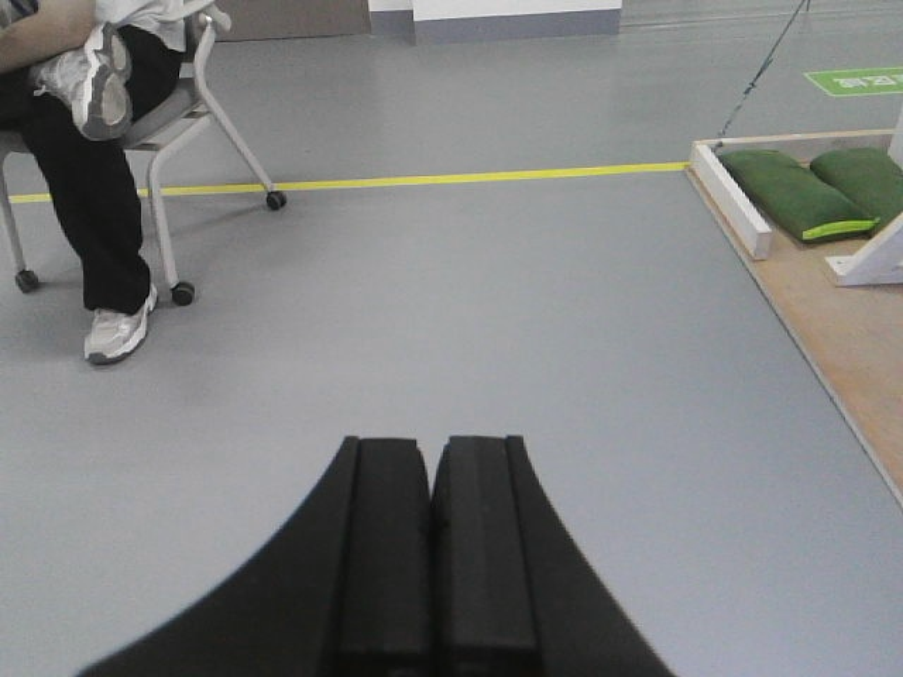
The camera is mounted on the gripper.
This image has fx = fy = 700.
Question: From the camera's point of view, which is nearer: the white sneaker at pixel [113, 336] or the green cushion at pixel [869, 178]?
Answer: The white sneaker is nearer.

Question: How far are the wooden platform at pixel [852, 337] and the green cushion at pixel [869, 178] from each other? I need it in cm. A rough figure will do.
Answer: About 61 cm.

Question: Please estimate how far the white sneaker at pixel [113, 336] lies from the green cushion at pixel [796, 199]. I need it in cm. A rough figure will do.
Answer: Looks like 167 cm.

